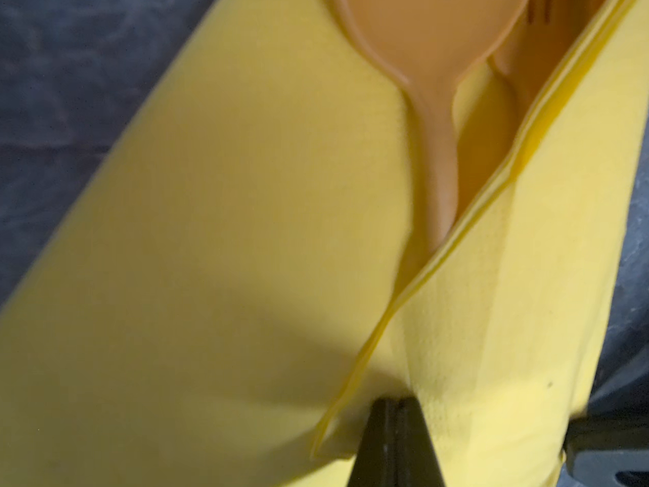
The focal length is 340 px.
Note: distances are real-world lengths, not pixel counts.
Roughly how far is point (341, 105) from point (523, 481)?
13.4 cm

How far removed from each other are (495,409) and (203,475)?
0.076m

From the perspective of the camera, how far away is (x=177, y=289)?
0.072 metres

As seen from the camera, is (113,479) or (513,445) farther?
(513,445)

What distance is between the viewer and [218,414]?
0.271ft

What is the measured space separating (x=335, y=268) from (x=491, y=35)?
54 millimetres

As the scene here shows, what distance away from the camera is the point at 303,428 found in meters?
0.089

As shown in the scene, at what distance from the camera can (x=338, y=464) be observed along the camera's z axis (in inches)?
3.73

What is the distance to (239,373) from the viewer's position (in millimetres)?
80

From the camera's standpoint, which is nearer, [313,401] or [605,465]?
[313,401]

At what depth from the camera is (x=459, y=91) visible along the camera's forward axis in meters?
0.065

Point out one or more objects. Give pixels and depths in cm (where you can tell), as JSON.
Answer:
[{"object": "spoon", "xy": [427, 7], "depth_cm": 5.8}, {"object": "fork", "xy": [547, 28]}]

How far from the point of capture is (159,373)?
77mm

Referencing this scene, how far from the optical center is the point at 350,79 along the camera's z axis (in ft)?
0.207

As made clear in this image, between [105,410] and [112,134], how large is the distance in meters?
0.049

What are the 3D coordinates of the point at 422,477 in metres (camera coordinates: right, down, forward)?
(0.019, 0.042, 0.066)

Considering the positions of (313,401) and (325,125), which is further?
(313,401)

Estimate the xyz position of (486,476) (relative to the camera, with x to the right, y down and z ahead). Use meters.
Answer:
(0.053, 0.070, 0.107)
